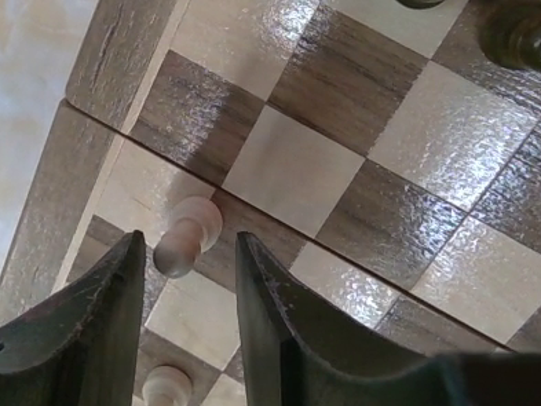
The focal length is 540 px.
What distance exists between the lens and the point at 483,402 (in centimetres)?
3.4

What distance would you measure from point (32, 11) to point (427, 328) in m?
0.161

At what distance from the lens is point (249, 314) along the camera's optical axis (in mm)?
109

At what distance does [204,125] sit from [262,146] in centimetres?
1.7

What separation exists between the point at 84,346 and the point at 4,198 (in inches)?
5.96

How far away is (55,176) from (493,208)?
0.127m

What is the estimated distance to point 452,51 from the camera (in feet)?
0.445

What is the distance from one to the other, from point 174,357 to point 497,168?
0.116 m

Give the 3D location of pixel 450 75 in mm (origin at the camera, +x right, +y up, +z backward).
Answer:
(44, 32, -138)

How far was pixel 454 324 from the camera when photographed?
6.42 inches

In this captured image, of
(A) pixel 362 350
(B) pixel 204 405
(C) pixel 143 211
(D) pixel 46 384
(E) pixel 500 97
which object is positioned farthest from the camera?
(B) pixel 204 405

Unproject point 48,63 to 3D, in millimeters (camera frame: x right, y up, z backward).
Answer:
(-77, 48, -177)

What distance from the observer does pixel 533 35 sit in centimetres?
11.0

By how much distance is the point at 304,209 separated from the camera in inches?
6.16

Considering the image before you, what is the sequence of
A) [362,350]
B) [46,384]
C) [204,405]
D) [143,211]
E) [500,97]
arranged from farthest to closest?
[204,405] → [143,211] → [500,97] → [362,350] → [46,384]

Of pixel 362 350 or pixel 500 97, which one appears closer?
pixel 362 350

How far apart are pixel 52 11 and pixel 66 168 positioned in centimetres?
5.5

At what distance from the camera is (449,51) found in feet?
0.446

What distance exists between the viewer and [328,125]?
0.481 feet

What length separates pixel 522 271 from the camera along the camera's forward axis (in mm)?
154

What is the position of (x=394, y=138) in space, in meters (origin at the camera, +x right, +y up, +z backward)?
(0.032, 0.017, -0.145)

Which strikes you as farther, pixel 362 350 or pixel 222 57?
pixel 222 57
